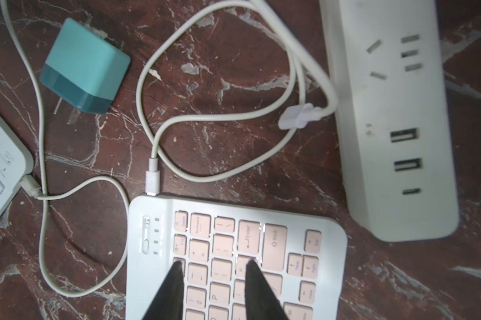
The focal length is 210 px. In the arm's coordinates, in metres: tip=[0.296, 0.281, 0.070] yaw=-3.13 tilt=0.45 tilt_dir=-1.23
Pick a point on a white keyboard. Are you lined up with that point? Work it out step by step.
White keyboard: at (210, 235)
Where the gripper would land: (225, 226)
Gap right in the picture ~ -0.011 m
Gap up in the picture ~ -0.008 m
Picture right, in the arm's axes = (cos(yaw), sin(yaw)) = (cos(-3.13), sin(-3.13)) = (-1.000, -0.012)
Picture up, in the arm's axes = (-sin(yaw), cos(yaw)) = (0.012, -1.000)
Move = gap right * picture right + gap up * picture up = -0.011 * (-1.000, -0.012) + (-0.008) * (0.012, -1.000) = (0.011, 0.008) m
Target = tip + move = (0.296, 0.281) + (0.011, 0.008) = (0.307, 0.289) m
Distance to move = sqrt(0.011**2 + 0.008**2) = 0.014 m
Lined up (within 0.02 m)? 0.014 < 0.02, so yes
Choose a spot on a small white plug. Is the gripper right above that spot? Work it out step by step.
Small white plug: at (290, 121)
Where the gripper would land: (225, 226)
Gap right in the picture ~ 0.038 m
Gap up in the picture ~ 0.066 m
Picture right, in the arm's axes = (cos(yaw), sin(yaw)) = (cos(-3.13), sin(-3.13)) = (-1.000, -0.012)
Picture up, in the arm's axes = (-sin(yaw), cos(yaw)) = (0.012, -1.000)
Move = gap right * picture right + gap up * picture up = 0.038 * (-1.000, -0.012) + 0.066 * (0.012, -1.000) = (-0.037, -0.066) m
Target = tip + move = (0.296, 0.281) + (-0.037, -0.066) = (0.259, 0.215) m
Distance to move = sqrt((-0.037)**2 + (-0.066)**2) = 0.076 m
Lined up (within 0.02 m)? 0.076 >= 0.02, so no
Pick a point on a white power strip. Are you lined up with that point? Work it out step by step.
White power strip: at (378, 15)
Where the gripper would land: (225, 226)
Gap right in the picture ~ 0.077 m
Gap up in the picture ~ 0.112 m
Picture right, in the arm's axes = (cos(yaw), sin(yaw)) = (cos(-3.13), sin(-3.13)) = (-1.000, -0.012)
Picture up, in the arm's axes = (-sin(yaw), cos(yaw)) = (0.012, -1.000)
Move = gap right * picture right + gap up * picture up = 0.077 * (-1.000, -0.012) + 0.112 * (0.012, -1.000) = (-0.076, -0.113) m
Target = tip + move = (0.296, 0.281) + (-0.076, -0.113) = (0.220, 0.168) m
Distance to move = sqrt((-0.076)**2 + (-0.113)**2) = 0.136 m
Lined up (within 0.02 m)? 0.136 >= 0.02, so no
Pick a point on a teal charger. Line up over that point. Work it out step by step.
Teal charger: at (84, 70)
Where the gripper would land: (225, 226)
Gap right in the picture ~ -0.088 m
Gap up in the picture ~ 0.096 m
Picture right, in the arm's axes = (cos(yaw), sin(yaw)) = (cos(-3.13), sin(-3.13)) = (-1.000, -0.012)
Picture up, in the arm's axes = (-sin(yaw), cos(yaw)) = (0.012, -1.000)
Move = gap right * picture right + gap up * picture up = -0.088 * (-1.000, -0.012) + 0.096 * (0.012, -1.000) = (0.089, -0.095) m
Target = tip + move = (0.296, 0.281) + (0.089, -0.095) = (0.385, 0.186) m
Distance to move = sqrt(0.089**2 + (-0.095)**2) = 0.130 m
Lined up already (within 0.02 m)? 0.130 >= 0.02, so no
